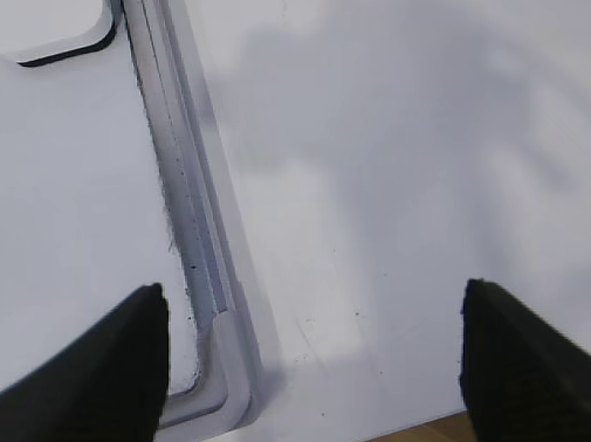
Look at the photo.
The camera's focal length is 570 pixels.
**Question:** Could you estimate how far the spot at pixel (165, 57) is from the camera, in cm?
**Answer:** roughly 29.5cm

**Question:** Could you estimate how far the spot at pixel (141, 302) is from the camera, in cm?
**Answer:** roughly 10.8cm

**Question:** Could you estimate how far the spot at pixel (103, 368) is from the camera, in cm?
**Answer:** roughly 9.0cm

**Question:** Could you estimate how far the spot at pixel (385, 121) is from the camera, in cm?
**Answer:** roughly 28.6cm

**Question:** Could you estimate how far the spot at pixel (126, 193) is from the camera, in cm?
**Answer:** roughly 28.5cm

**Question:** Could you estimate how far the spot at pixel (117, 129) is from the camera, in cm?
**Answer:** roughly 29.2cm

